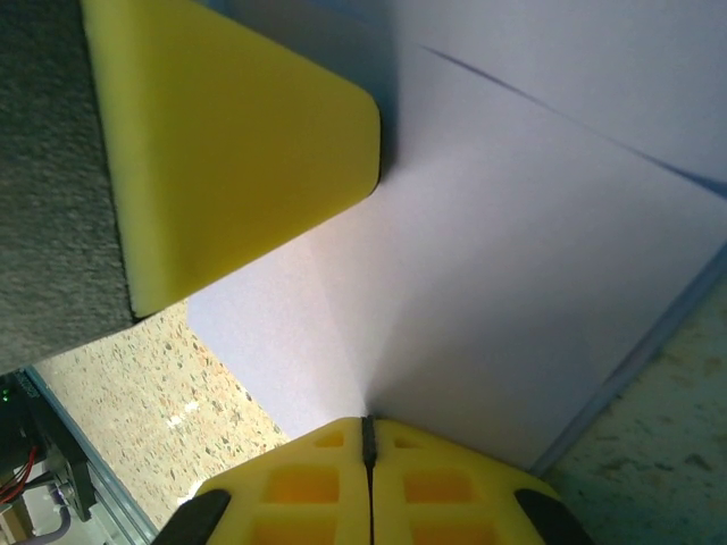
Q1. what is distance of point (420, 53) to the camera
A1. 6.3 cm.

Q2. Need the camera-distance difference: point (206, 421) minus point (611, 483).
A2. 8.7 cm.

Q3. Give me the range from the camera to point (210, 366).
A3. 13.5 cm.

